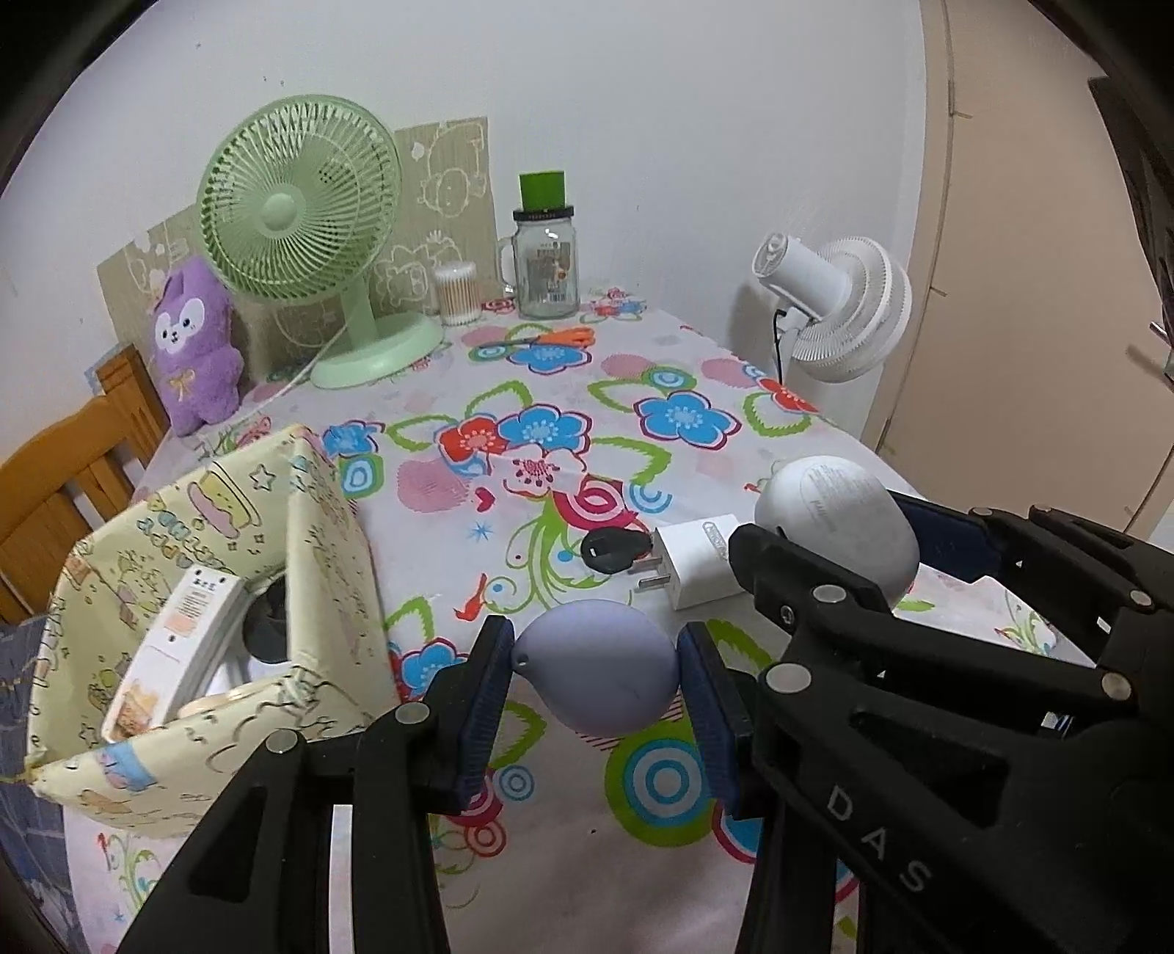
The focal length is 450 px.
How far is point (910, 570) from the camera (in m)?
0.10
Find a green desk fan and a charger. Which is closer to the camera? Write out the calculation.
Green desk fan: at (299, 194), depth ≈ 24.4 cm
Charger: at (690, 555), depth ≈ 21.3 cm
Compare the depths: 21.3 < 24.4
Closer to the camera: charger
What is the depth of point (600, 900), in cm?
12.5
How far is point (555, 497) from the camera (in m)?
0.28
